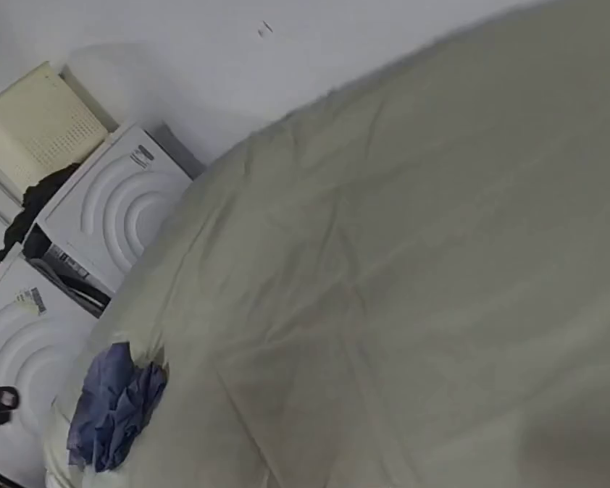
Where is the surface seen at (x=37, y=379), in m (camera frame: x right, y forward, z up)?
(-0.796, 1.007, -0.342)

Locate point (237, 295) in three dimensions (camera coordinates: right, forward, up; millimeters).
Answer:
(-93, 554, -68)

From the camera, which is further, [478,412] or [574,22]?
[574,22]

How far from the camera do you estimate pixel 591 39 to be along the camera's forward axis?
0.462m

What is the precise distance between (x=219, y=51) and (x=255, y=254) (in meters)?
0.985

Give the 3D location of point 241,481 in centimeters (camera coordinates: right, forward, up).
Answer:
(-6.2, 31.2, -19.9)

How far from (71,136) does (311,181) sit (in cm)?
132.2

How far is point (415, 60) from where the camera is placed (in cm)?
87.9

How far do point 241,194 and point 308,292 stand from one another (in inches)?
19.67

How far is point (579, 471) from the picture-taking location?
155 mm

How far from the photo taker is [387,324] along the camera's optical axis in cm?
32.9

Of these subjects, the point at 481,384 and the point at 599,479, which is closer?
the point at 599,479

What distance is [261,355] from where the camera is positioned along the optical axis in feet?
1.377

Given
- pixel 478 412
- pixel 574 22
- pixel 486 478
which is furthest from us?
pixel 574 22

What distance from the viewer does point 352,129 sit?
74.2 centimetres

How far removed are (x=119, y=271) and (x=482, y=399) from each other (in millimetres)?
1293

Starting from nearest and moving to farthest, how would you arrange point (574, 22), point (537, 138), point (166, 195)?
point (537, 138) → point (574, 22) → point (166, 195)

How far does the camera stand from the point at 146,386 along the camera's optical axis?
53.6cm

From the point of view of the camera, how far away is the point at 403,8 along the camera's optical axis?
98.5 centimetres

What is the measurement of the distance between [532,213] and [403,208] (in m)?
0.152

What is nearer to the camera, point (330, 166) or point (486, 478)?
point (486, 478)

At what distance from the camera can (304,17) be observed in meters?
1.113

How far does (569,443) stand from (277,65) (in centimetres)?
130.7
